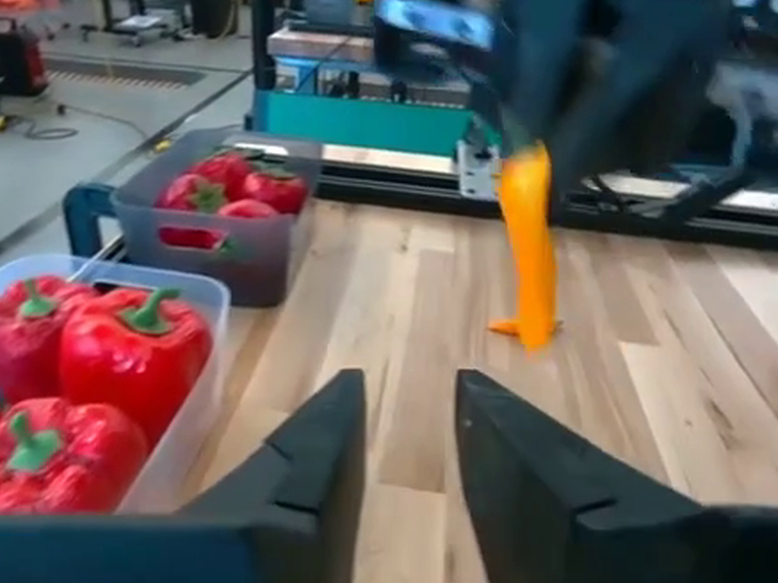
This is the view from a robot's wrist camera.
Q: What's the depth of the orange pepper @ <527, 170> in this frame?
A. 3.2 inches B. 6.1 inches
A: B. 6.1 inches
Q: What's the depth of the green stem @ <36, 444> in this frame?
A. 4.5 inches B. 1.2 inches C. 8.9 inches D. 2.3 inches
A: C. 8.9 inches
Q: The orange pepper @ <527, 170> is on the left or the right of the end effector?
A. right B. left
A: A. right
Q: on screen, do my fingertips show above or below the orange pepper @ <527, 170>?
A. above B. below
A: B. below
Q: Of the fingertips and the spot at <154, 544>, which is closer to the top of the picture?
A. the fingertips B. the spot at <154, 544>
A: A. the fingertips
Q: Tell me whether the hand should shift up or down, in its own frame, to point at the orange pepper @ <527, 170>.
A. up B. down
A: A. up
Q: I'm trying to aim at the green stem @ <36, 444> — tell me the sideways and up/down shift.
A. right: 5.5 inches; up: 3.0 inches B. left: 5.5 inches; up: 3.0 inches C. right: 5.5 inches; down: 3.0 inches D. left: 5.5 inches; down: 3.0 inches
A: D. left: 5.5 inches; down: 3.0 inches
